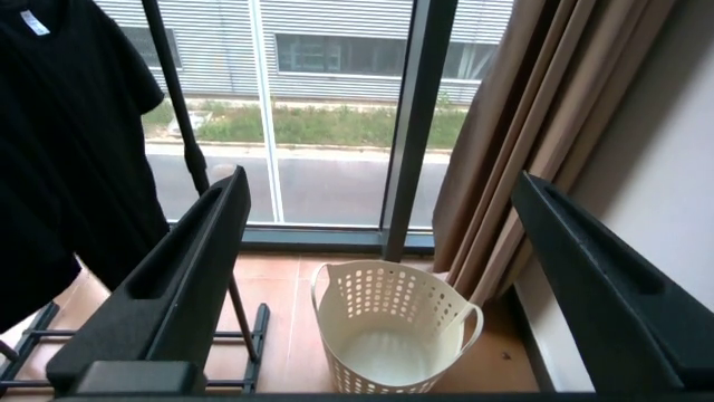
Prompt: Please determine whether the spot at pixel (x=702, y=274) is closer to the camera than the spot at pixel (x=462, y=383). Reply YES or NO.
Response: YES

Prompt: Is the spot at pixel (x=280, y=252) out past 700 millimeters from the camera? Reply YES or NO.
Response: YES

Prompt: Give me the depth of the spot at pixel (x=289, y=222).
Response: 1537 millimeters

